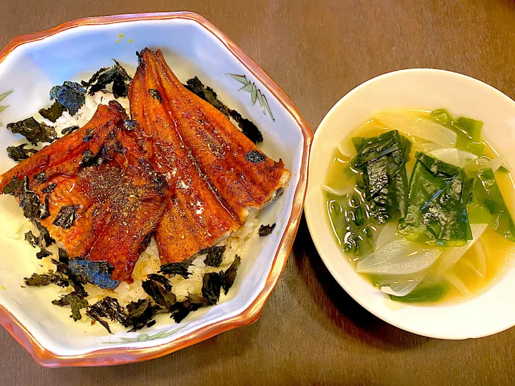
Q: Determine the length of the grilled eel fillet at 198,162. Tell me briefly.
A: close to 11.1cm
Q: If you measured the crumbled nori flake at 224,109 with a tape, what would you get along its longest side? Tell me briefly.
A: Roughly 5.7cm at its longest.
Q: From where the camera stands, is the grilled eel fillet at 198,162 or the sliced onion in soup at 418,128 closer? Answer in a sentence.
A: The nearer one is the grilled eel fillet.
Q: Now find how far the wakame seaweed piece at 436,204 is from the crumbled nori flake at 224,109. Answer in a sentence.
A: That's roughly 14.1cm.
Q: What would you say the width of the wakame seaweed piece at 436,204 is? Tell me briefly.
A: About 3.5cm, judging by the image.
